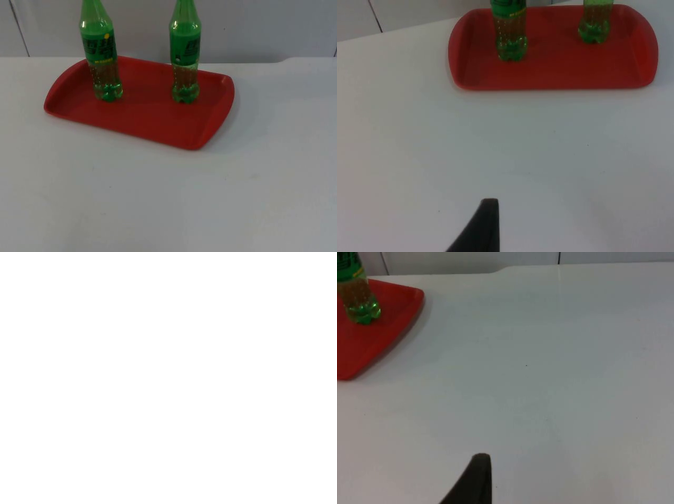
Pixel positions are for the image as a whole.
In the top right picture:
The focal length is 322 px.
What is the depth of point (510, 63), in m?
0.61
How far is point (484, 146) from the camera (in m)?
0.49
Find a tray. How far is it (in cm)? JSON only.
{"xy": [548, 67], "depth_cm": 59.7}
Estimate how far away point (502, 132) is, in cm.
51.0
